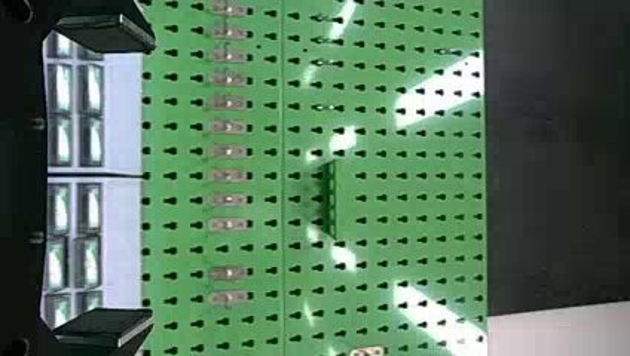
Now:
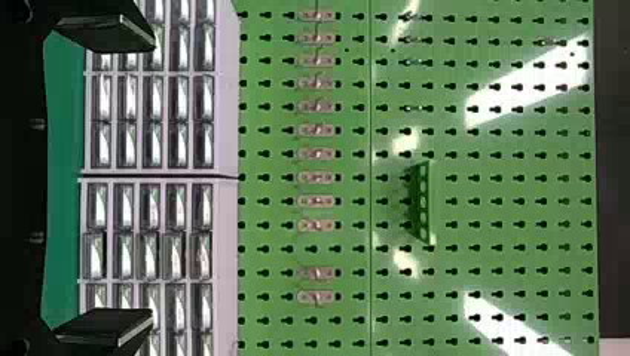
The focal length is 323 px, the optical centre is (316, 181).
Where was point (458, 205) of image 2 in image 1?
[367, 201]
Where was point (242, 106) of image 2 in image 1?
[146, 100]
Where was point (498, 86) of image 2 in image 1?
[403, 90]
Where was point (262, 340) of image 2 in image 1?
[170, 346]
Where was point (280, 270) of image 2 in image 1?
[189, 272]
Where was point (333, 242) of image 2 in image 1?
[245, 241]
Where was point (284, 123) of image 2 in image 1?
[193, 120]
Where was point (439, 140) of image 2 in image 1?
[349, 139]
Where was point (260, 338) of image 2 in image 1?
[168, 345]
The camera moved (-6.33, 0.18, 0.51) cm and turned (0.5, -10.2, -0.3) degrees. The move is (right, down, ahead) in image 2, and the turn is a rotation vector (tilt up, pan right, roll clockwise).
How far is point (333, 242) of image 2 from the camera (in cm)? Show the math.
Match in image 1: (245, 241)
Lens distortion: small
Corrected for the turn = (245, 241) rotated by (-0.5, 10.2, 0.3) degrees = (303, 242)
Shift in x = 303 - 333 = -30 px
Pixels from centre = 303 - 316 = -13 px
Depth = (focal length · move right - pixels from centre · move ahead) / shift = (323 · (-6.33) - (-13) · 0.51) / (-30) = (-2044.59 - (-6.63)) / (-30) = -2037.96 / (-30) = 67.9 cm
